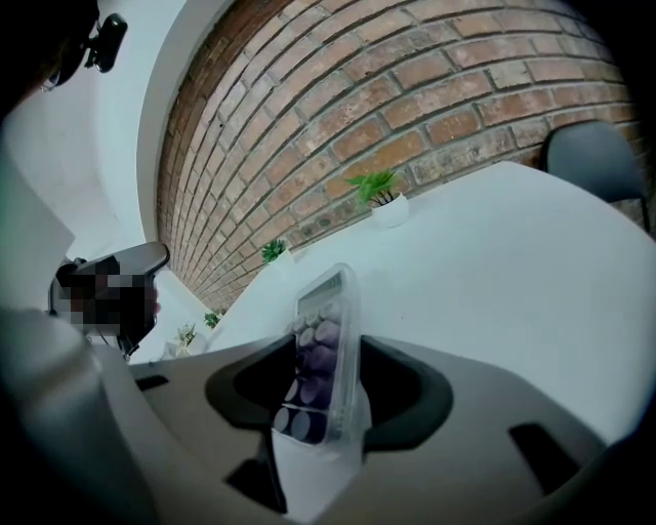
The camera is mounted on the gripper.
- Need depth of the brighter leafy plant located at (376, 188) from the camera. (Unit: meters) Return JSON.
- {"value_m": 0.204}
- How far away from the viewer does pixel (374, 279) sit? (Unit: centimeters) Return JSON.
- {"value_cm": 17.4}
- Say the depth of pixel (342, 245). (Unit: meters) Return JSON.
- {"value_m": 0.304}
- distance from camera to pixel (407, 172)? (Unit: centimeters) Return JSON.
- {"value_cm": 26.0}
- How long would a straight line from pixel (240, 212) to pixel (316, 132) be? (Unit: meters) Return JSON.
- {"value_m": 0.345}
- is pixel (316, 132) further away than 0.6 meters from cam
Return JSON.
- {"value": false}
